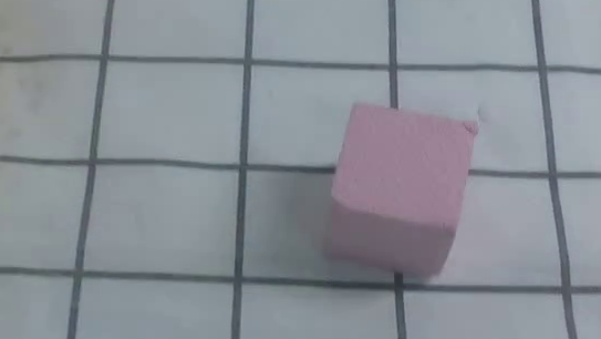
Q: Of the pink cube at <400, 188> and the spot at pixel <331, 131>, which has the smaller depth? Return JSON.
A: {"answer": "pink cube at <400, 188>"}
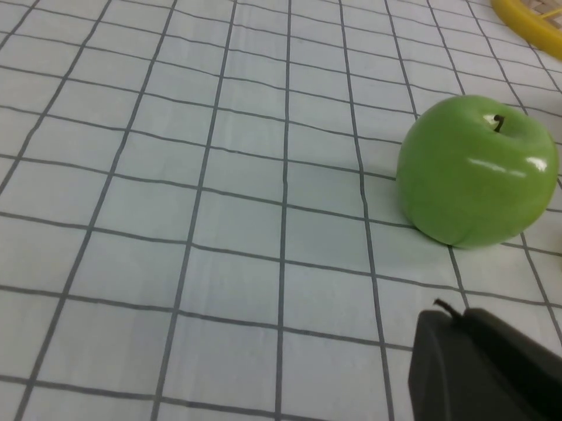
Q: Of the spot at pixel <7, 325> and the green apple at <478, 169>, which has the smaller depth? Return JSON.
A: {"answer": "spot at pixel <7, 325>"}
